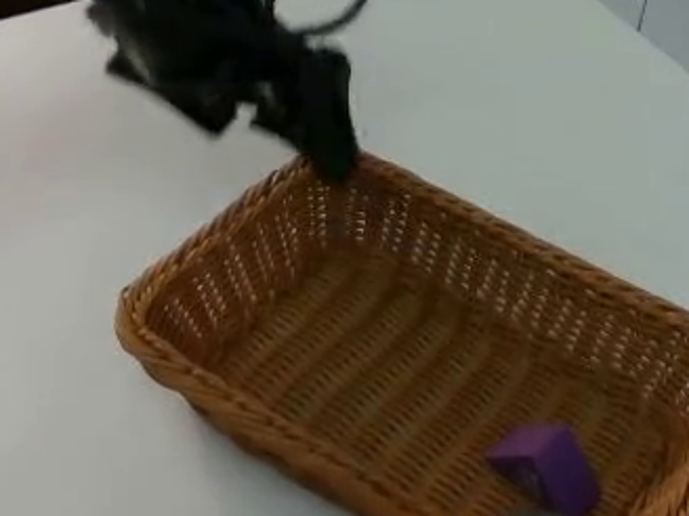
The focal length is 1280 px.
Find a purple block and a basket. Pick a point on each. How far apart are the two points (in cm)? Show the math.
Purple block: at (538, 460), depth ~ 63.1 cm
Basket: at (366, 330), depth ~ 72.4 cm
Gap across the image ~ 11.0 cm
Depth gap = 72.4 - 63.1 = 9.3 cm
Straight-line distance = sqrt(gap across the image**2 + depth gap**2) = sqrt(11.0**2 + 9.3**2) = 14.4 cm
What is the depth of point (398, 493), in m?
0.577
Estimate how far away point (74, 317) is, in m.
0.711
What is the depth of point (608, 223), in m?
0.829
